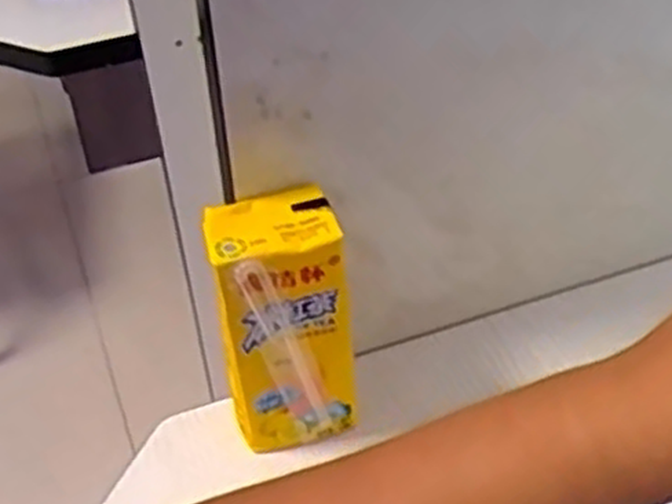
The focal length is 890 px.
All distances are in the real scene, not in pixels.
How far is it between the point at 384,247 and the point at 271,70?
127mm

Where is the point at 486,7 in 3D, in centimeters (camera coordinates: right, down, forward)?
(6.1, -10.0, 36.4)

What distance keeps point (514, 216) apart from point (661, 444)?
235 mm

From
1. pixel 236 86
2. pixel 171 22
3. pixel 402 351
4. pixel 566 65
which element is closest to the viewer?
pixel 236 86

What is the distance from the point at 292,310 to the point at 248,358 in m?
0.032

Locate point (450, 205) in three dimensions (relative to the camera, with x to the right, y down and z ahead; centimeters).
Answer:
(5.6, -2.3, 43.9)

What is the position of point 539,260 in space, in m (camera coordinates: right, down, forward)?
(0.110, 0.005, 0.486)

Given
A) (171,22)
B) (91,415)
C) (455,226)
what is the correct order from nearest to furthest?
(455,226) < (171,22) < (91,415)

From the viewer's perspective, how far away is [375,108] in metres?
0.379

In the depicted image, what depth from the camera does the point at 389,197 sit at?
420 millimetres

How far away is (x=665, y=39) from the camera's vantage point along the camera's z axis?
16.32 inches

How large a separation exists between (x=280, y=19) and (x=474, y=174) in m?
0.144

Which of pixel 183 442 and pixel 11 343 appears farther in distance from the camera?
pixel 11 343

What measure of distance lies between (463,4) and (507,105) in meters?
0.063

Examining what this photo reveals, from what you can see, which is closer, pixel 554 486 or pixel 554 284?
pixel 554 486

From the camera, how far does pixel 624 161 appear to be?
1.507 feet

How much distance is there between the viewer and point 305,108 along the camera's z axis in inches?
14.38

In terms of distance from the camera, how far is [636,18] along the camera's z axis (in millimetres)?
399

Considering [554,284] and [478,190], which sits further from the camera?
[554,284]

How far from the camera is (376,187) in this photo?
1.351 feet

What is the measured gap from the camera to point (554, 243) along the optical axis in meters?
0.481

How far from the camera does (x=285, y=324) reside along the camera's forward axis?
38.6 centimetres

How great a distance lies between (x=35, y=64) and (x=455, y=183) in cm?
46.4
